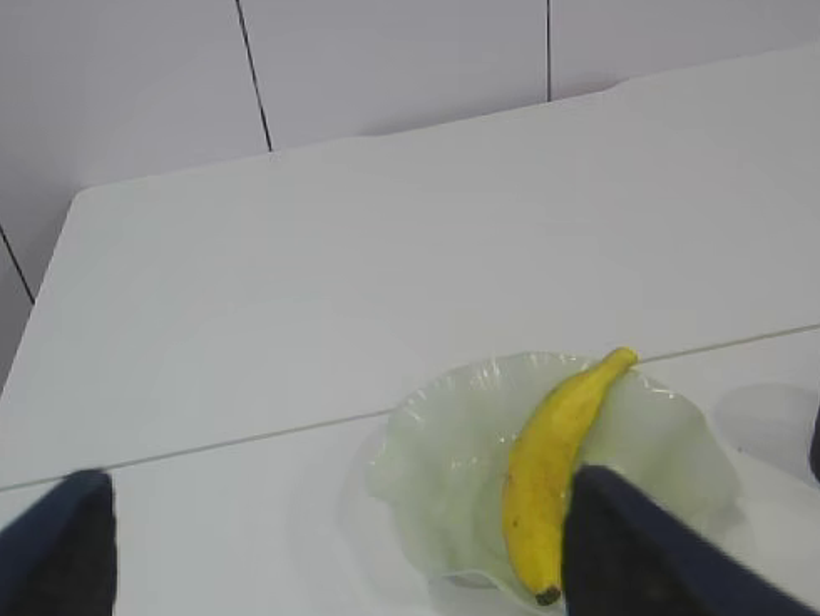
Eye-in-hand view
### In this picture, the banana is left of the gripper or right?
right

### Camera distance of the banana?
21.1 inches

